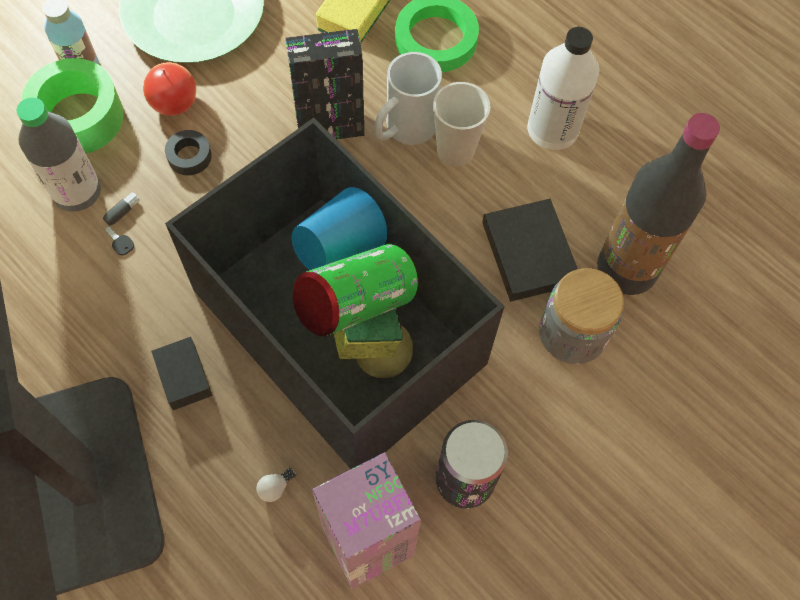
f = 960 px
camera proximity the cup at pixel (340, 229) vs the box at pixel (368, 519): box
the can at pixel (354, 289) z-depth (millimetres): 934
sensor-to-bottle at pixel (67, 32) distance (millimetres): 1201
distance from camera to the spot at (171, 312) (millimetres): 1141
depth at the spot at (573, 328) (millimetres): 1040
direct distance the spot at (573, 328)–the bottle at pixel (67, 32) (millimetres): 722
